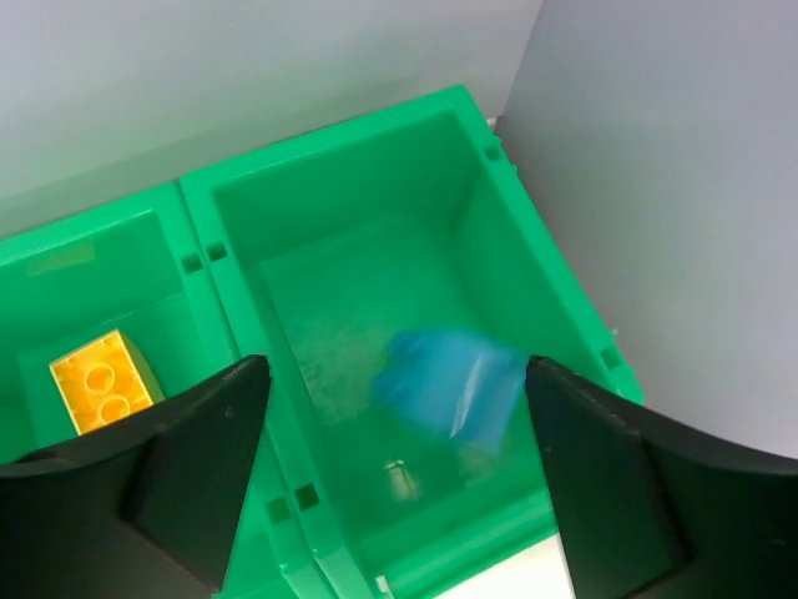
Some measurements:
<question>In the camera image, which side of the hand is the yellow brick at 106,383 on: right or left?
(1) left
(2) right</question>
<answer>1</answer>
<question>From the camera's viewpoint, is the gripper to the left of the green plastic compartment tray at 364,230?
(1) Yes
(2) No</question>
<answer>2</answer>
<question>In the displayed image, does the green plastic compartment tray at 364,230 lie down or up relative to the yellow brick at 106,383?
(1) up
(2) down</question>
<answer>1</answer>
<question>Does a 0.5 in forward stroke of the gripper carry the fingertips past the yellow brick at 106,383?
(1) Yes
(2) No</question>
<answer>2</answer>
